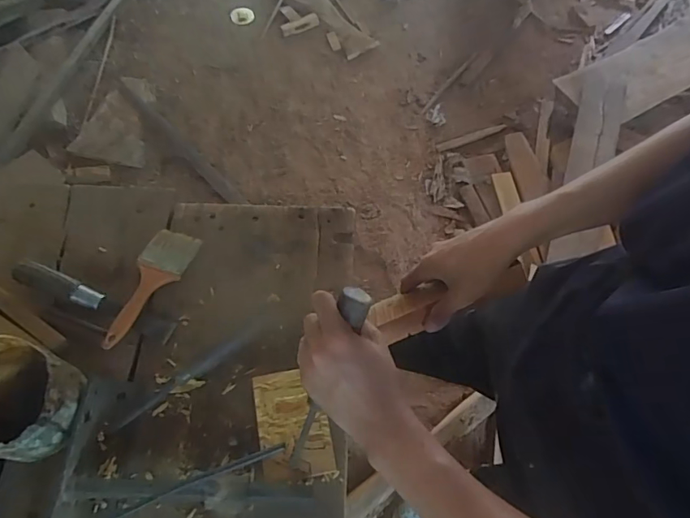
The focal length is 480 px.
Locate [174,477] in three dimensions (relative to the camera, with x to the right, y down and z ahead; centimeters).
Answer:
(-20.1, 25.7, 56.4)

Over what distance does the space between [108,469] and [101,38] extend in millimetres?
2095

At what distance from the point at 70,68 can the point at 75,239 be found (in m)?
1.63

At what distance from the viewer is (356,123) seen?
6.597ft

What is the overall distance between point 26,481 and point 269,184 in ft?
4.42

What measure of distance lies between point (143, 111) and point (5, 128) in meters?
0.47

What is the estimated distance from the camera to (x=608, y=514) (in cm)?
38.6

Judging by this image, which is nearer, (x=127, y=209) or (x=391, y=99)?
(x=127, y=209)

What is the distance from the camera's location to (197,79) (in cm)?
202.7

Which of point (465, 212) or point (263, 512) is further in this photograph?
point (465, 212)

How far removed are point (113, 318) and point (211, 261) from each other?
149 mm

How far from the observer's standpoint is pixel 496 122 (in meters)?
2.04

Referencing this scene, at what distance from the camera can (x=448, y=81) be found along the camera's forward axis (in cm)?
218.2

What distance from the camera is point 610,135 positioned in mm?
1848

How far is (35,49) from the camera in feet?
6.25

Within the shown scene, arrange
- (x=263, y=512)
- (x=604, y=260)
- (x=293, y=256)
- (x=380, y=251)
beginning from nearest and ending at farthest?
(x=604, y=260), (x=263, y=512), (x=293, y=256), (x=380, y=251)

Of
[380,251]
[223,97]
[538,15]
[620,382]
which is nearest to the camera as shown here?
[620,382]

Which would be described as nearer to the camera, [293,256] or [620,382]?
[620,382]

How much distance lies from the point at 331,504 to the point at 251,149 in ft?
5.05

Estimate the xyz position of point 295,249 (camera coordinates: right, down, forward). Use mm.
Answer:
(-74, -14, 708)

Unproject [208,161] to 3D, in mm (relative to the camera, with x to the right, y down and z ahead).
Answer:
(-517, -370, 1816)

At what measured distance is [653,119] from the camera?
1976 millimetres

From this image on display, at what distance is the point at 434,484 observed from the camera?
0.38 metres
